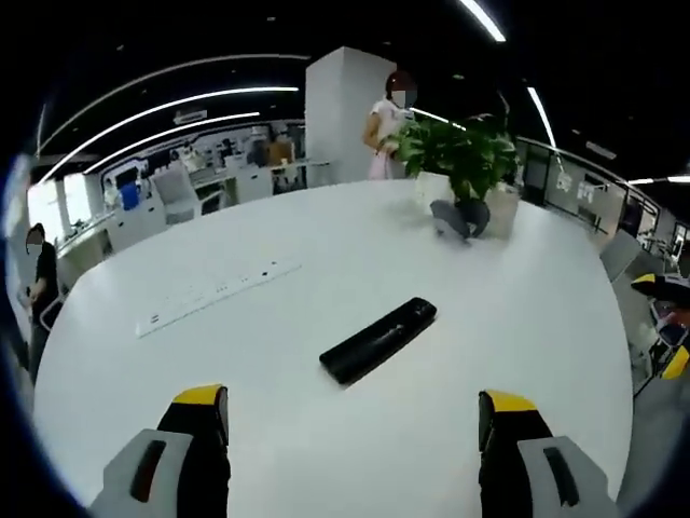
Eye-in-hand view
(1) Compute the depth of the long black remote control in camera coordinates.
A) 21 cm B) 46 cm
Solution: A)
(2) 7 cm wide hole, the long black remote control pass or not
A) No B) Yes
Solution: B)
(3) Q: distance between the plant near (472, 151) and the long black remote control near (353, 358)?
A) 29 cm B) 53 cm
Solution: B)
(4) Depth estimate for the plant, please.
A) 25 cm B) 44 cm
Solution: B)
